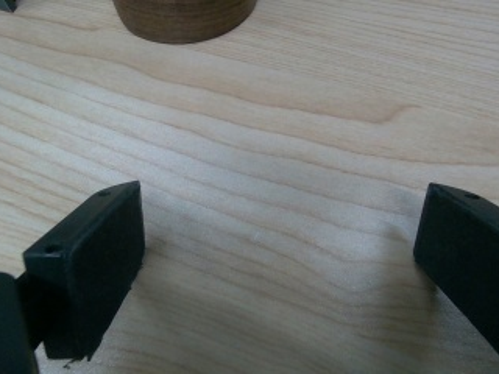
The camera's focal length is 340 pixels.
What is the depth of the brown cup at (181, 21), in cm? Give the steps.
Actual span ≈ 4.9 cm
Endpoints: (123, 21), (240, 21)
Span in the image = 240 - 123 = 117 px
Distance = focal length · actual span / span in the image = 340 · 4.9 / 117 = 14.2 cm
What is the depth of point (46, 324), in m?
0.061
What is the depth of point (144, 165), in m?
0.115
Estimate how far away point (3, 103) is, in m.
0.129
